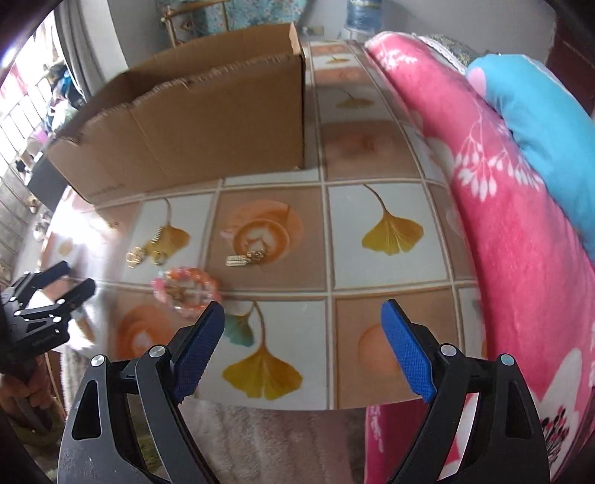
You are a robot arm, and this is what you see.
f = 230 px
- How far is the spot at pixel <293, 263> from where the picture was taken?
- The spot at pixel <293, 263> sits about 0.193 meters away.
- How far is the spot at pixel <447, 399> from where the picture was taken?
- The spot at pixel <447, 399> sits about 0.045 meters away.
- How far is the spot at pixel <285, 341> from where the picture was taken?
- The spot at pixel <285, 341> sits about 0.166 meters away.
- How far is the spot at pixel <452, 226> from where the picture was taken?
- The spot at pixel <452, 226> sits about 0.205 meters away.
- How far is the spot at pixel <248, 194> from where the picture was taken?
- The spot at pixel <248, 194> sits about 0.227 meters away.
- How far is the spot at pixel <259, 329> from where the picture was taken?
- The spot at pixel <259, 329> sits about 0.170 meters away.
